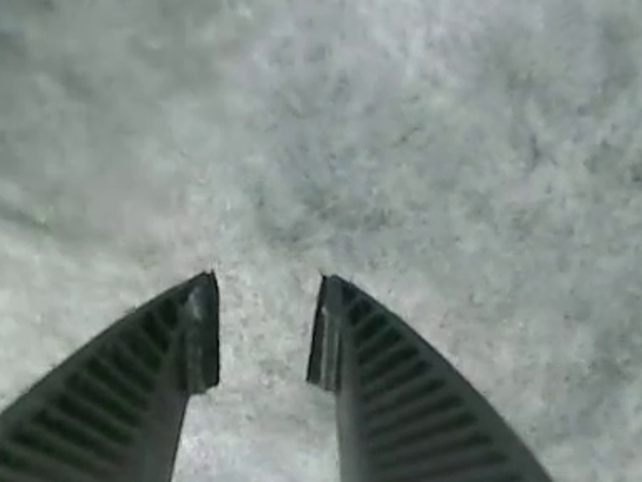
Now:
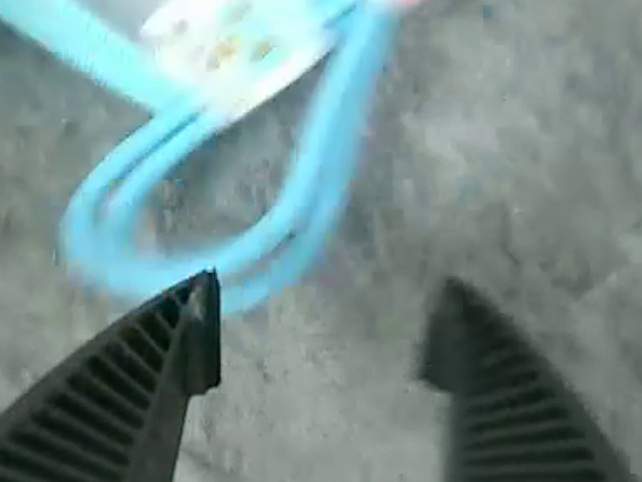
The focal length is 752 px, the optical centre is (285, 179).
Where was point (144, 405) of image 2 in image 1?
on the gripper
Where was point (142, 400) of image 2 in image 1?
on the gripper
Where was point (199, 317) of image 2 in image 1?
on the gripper
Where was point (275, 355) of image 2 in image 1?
[87, 62]
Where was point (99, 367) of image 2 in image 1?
on the gripper
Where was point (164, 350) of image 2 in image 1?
on the gripper
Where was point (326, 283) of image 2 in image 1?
out of view
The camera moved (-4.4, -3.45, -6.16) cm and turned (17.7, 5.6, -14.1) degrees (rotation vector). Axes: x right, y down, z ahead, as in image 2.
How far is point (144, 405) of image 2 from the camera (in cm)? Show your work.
In image 1: it moves with the camera, so can't triangulate
Estimated depth ≈ 10.0 cm
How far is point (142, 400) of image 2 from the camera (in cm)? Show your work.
In image 1: it moves with the camera, so can't triangulate
Estimated depth ≈ 10.1 cm
